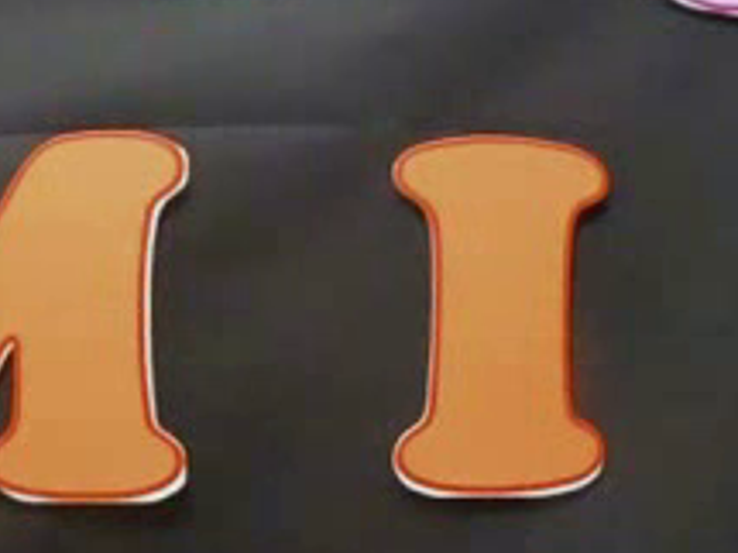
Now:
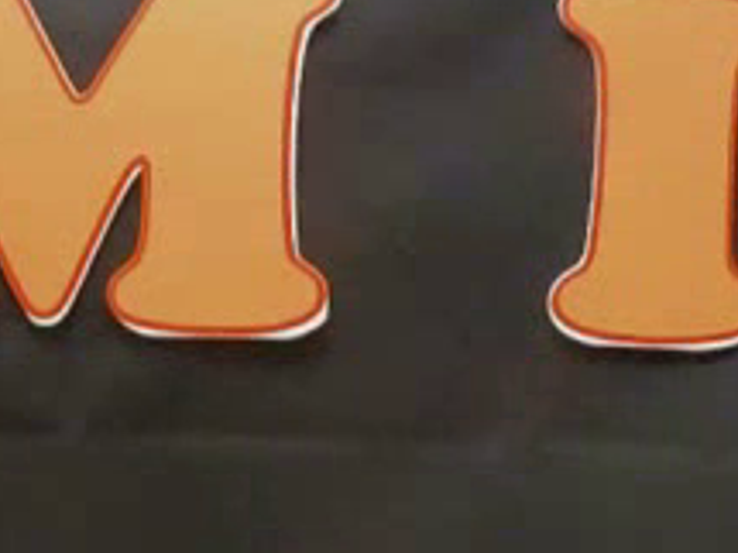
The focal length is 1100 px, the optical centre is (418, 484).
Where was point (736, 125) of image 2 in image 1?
[569, 277]
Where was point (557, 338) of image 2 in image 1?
[403, 491]
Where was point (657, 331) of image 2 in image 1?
[498, 481]
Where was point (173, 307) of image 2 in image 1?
[45, 475]
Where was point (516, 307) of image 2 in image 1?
[364, 463]
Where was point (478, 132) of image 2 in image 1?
[323, 297]
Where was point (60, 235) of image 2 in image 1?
out of view
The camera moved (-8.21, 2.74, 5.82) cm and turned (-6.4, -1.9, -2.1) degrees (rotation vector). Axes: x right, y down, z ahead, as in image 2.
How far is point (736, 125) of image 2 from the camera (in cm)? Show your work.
In image 1: (569, 277)
Lens distortion: too large to triangulate
Depth by eye ≈ 73.5 cm
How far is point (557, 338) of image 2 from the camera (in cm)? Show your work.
In image 1: (403, 491)
Lens distortion: too large to triangulate
Depth by eye ≈ 75.2 cm
